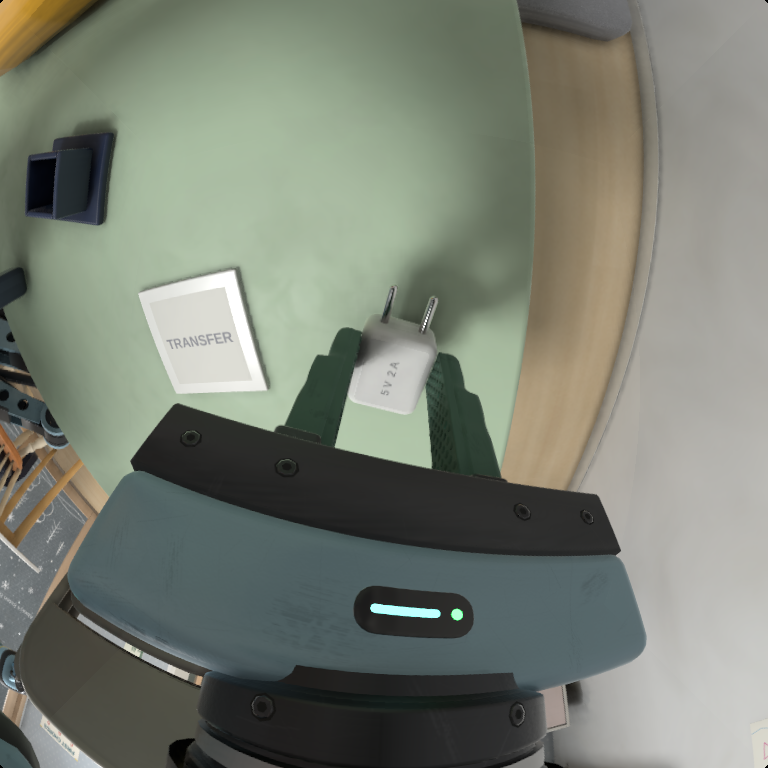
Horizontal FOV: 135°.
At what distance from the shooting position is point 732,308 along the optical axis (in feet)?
1.110

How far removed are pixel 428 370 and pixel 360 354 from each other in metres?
0.032

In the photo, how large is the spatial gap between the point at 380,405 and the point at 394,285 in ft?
0.195

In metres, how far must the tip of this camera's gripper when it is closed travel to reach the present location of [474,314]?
0.068

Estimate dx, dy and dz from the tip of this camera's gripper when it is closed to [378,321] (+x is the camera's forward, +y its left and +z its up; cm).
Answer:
(-0.3, 0.8, 1.7)

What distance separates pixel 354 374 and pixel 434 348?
0.130 ft

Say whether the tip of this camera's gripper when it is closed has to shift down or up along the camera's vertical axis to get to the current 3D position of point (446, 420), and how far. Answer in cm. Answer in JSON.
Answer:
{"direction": "down", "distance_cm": 2.4}

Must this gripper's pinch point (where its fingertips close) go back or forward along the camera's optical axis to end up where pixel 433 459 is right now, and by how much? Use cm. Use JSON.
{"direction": "back", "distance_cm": 3.7}

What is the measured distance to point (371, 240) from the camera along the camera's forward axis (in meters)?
0.168

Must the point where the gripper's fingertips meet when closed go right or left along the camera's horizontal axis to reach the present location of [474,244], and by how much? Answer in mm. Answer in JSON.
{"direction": "right", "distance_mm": 45}

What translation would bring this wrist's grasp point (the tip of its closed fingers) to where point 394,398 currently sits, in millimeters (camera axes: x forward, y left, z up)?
(8, 0, -19)

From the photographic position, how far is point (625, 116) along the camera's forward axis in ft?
1.397

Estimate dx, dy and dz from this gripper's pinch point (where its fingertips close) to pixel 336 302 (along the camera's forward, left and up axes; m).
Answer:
(0.037, 0.034, 0.037)

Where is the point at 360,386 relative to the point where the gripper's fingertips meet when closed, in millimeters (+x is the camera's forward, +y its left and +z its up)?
(5, 17, -13)

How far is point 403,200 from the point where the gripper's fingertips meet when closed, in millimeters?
86

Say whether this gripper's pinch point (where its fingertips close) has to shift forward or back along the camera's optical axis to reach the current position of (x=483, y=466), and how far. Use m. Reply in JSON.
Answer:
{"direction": "back", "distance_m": 0.061}

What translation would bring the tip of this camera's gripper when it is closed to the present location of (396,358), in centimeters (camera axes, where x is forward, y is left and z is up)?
(-0.5, 0.0, 0.0)

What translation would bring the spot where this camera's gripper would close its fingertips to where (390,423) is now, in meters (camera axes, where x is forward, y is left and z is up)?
(0.087, 0.000, -0.041)

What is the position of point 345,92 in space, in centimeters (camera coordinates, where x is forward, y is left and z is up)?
(12.1, 2.0, 15.2)

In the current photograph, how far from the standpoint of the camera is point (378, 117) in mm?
129
